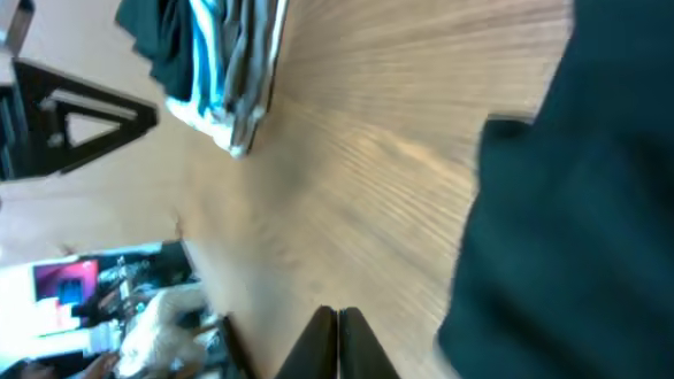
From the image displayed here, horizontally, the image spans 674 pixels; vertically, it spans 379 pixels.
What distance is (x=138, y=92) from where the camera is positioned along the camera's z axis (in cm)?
75.8

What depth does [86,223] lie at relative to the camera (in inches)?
33.32

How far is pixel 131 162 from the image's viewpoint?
2.775 ft

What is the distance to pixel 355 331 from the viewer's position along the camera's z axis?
2.99 inches

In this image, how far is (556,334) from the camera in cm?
16.8

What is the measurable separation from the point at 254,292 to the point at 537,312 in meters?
0.40

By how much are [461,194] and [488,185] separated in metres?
0.03

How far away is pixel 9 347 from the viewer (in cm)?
223.4

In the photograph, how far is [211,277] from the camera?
2.291ft

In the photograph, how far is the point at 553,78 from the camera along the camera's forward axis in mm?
175

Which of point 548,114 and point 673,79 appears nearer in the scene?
point 673,79

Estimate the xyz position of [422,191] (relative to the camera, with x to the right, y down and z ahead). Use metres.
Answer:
(0.057, 0.001, 0.248)

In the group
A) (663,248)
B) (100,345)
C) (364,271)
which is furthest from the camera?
(100,345)

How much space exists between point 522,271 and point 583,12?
121 mm

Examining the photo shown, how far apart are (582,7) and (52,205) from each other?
3.202 feet

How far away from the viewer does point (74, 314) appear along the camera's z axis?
2.37m

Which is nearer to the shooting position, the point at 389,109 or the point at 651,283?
the point at 651,283

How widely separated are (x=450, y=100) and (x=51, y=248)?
956mm

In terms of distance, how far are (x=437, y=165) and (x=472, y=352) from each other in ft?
0.36

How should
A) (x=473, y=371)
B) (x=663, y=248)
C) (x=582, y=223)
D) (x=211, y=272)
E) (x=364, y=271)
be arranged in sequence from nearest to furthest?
(x=663, y=248) → (x=582, y=223) → (x=473, y=371) → (x=364, y=271) → (x=211, y=272)

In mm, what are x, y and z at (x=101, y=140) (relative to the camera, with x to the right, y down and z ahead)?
(-151, -31, 238)

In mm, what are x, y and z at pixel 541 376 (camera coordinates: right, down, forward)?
(93, 85, 168)
